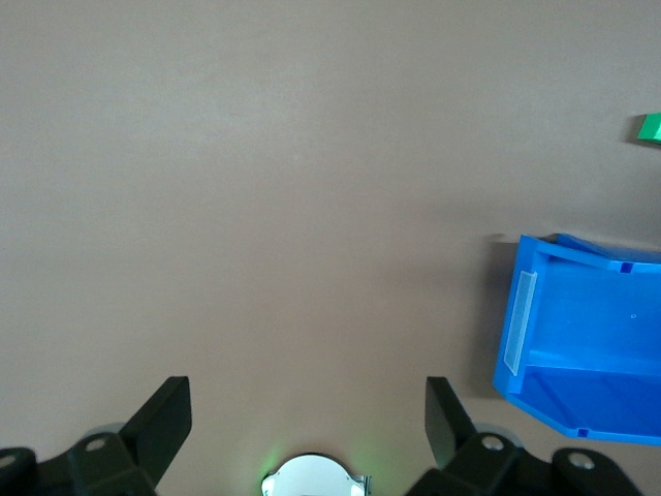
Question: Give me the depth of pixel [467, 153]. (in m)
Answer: 0.58 meters

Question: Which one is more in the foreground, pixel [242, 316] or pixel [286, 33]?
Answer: Pixel [286, 33]

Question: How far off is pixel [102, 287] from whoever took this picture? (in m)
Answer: 0.66 meters

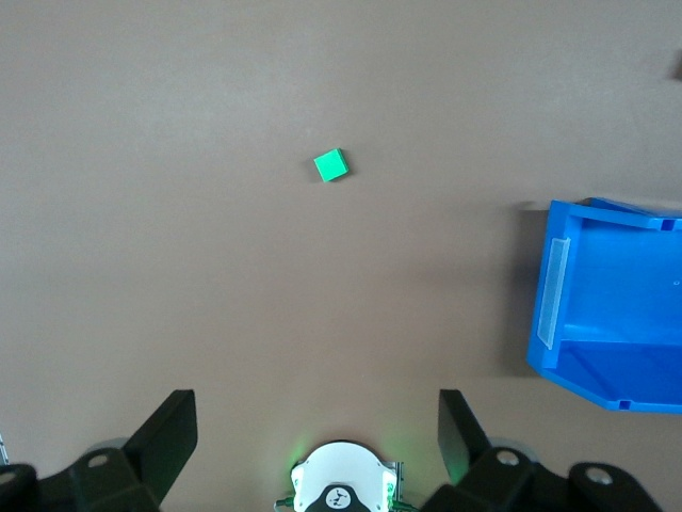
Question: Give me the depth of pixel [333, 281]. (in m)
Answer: 0.64 meters

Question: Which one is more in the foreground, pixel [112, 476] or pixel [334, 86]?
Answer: Pixel [112, 476]

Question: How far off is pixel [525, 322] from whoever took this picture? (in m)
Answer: 0.64 meters

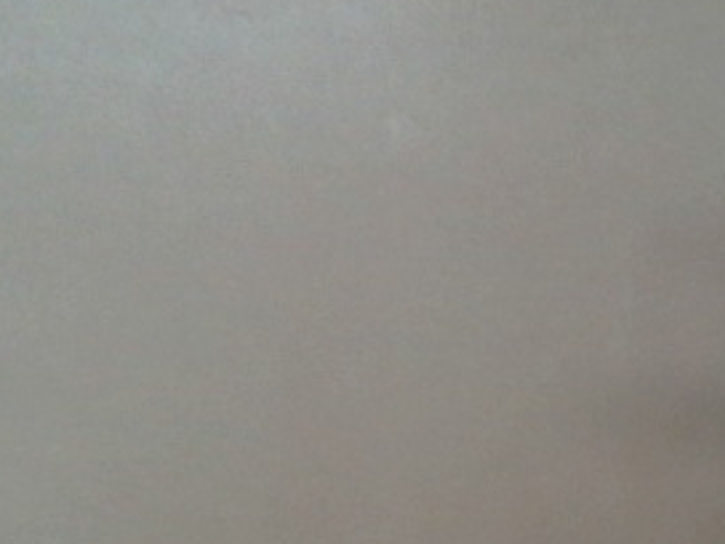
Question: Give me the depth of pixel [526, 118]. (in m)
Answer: 0.59 meters

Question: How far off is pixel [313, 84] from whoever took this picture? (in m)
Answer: 0.61 meters

